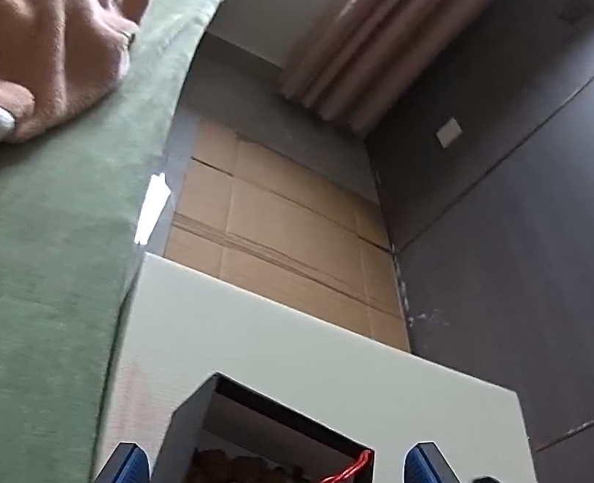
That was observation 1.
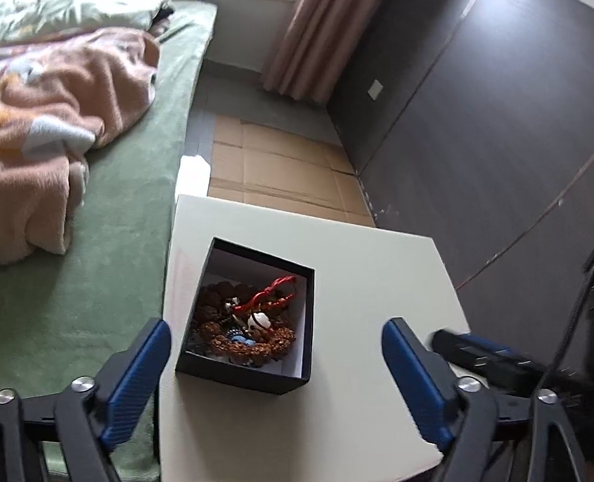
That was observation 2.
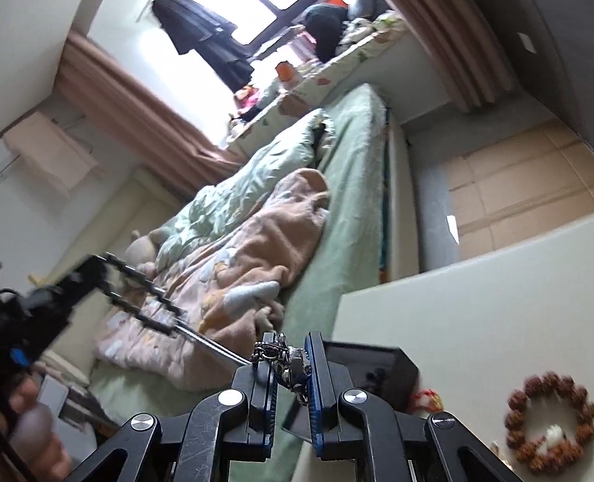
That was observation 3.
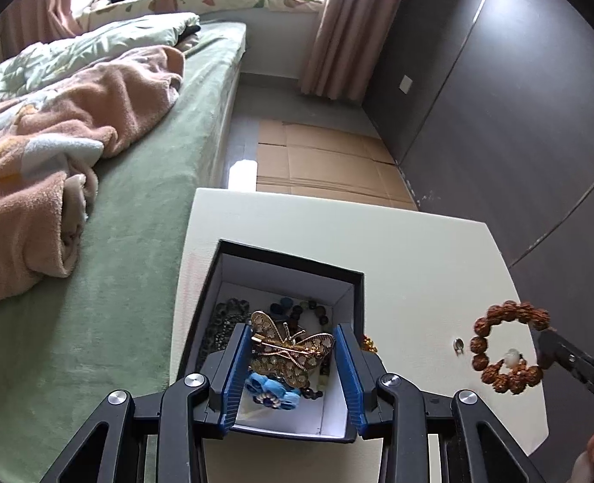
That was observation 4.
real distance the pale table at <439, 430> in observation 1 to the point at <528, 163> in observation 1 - 0.92 meters
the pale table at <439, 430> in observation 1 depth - 0.36 meters
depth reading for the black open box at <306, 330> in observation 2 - 0.26 meters
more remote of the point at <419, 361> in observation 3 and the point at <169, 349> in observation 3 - the point at <169, 349> in observation 3
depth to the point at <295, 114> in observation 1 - 1.68 meters
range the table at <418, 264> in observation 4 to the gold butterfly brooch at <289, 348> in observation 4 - 0.19 meters
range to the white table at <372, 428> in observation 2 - 0.27 meters
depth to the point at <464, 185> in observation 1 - 1.24 meters
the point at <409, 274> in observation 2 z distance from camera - 0.45 meters
